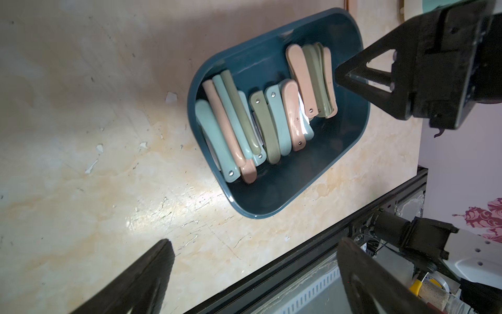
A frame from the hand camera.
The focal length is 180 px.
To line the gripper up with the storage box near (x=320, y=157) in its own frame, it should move 10 cm right and 3 cm down.
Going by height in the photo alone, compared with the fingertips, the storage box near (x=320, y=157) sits higher.
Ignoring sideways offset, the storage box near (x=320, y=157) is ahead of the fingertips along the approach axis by 16 cm.
